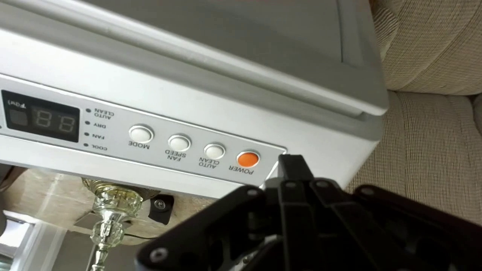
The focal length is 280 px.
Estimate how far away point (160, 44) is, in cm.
15.9
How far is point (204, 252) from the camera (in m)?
0.088
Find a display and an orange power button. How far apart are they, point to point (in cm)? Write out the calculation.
Display: pixel (41, 116), depth ≈ 16.8 cm
Orange power button: pixel (248, 160), depth ≈ 20.9 cm
Offset in the image plane ≈ 13.0 cm
Depth offset = 20.9 − 16.8 = 4.1 cm
Distance = √(offset in the image plane² + depth offset²) = √(13.0² + 4.1²) = 13.6 cm
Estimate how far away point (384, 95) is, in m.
0.203
